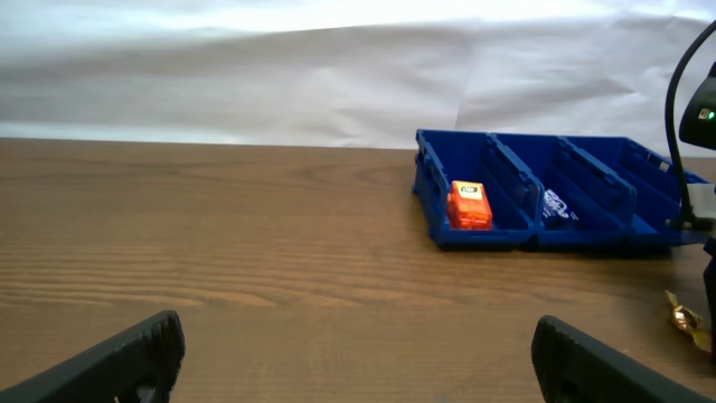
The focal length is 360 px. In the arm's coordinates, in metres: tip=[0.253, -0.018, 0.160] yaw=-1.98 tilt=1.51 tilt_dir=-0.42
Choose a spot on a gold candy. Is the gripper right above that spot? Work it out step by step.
Gold candy: at (684, 319)
Where the gripper would land: below the image
Gap right in the image ≈ 0.291 m
Gap up in the image ≈ 0.173 m
Image right, in the arm's axes = (cos(yaw), sin(yaw)) = (cos(-1.98), sin(-1.98)) = (-0.398, -0.917)
Image up, in the arm's axes = (-sin(yaw), cos(yaw)) = (0.917, -0.398)
Move = gap right * image right + gap up * image up = 0.291 * (-0.398, -0.917) + 0.173 * (0.917, -0.398) = (0.043, -0.336) m
New position = tip + move = (0.253, -0.018) + (0.043, -0.336) = (0.296, -0.354) m
Distance to move = sqrt(0.043^2 + (-0.336)^2) = 0.339 m
Lined up (within 0.02 m)? 0.339 >= 0.02, so no
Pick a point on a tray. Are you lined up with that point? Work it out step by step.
Tray: at (537, 234)
Where the gripper would land: below the image
Gap right in the image ≈ 0.186 m
Gap up in the image ≈ 0.252 m
Image right, in the arm's axes = (cos(yaw), sin(yaw)) = (cos(-1.98), sin(-1.98)) = (-0.398, -0.917)
Image up, in the arm's axes = (-sin(yaw), cos(yaw)) = (0.917, -0.398)
Move = gap right * image right + gap up * image up = 0.186 * (-0.398, -0.917) + 0.252 * (0.917, -0.398) = (0.157, -0.271) m
New position = tip + move = (0.253, -0.018) + (0.157, -0.271) = (0.410, -0.289) m
Distance to move = sqrt(0.157^2 + (-0.271)^2) = 0.313 m
Lined up (within 0.02 m)? 0.313 >= 0.02, so no
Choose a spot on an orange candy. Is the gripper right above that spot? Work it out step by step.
Orange candy: at (468, 206)
Where the gripper would land: below the image
Gap right in the image ≈ 0.118 m
Gap up in the image ≈ 0.279 m
Image right, in the arm's axes = (cos(yaw), sin(yaw)) = (cos(-1.98), sin(-1.98)) = (-0.398, -0.917)
Image up, in the arm's axes = (-sin(yaw), cos(yaw)) = (0.917, -0.398)
Move = gap right * image right + gap up * image up = 0.118 * (-0.398, -0.917) + 0.279 * (0.917, -0.398) = (0.209, -0.219) m
New position = tip + move = (0.253, -0.018) + (0.209, -0.219) = (0.462, -0.237) m
Distance to move = sqrt(0.209^2 + (-0.219)^2) = 0.303 m
Lined up (within 0.02 m)? 0.303 >= 0.02, so no
